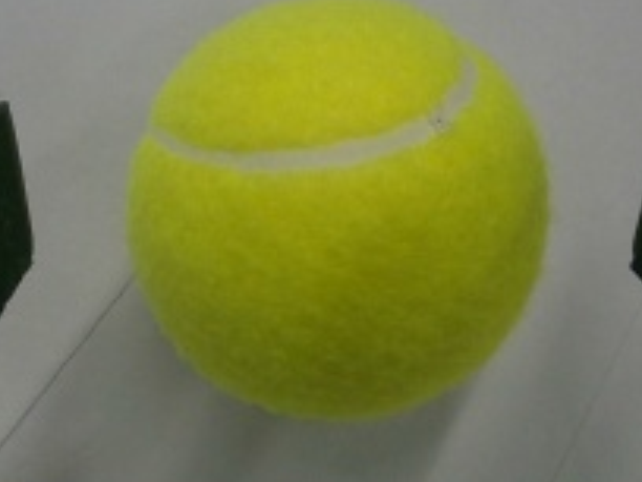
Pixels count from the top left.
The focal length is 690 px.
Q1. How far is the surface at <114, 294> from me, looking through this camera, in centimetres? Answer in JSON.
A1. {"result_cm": 13.6}

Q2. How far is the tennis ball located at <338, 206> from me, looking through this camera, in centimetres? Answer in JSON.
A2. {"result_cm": 8.2}

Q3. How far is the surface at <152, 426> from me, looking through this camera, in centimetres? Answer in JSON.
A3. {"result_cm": 13.2}

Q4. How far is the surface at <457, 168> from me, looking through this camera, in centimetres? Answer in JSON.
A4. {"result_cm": 8.5}

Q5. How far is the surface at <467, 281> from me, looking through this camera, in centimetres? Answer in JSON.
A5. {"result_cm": 8.7}

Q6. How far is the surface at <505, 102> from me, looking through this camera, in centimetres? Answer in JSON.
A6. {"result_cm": 9.5}

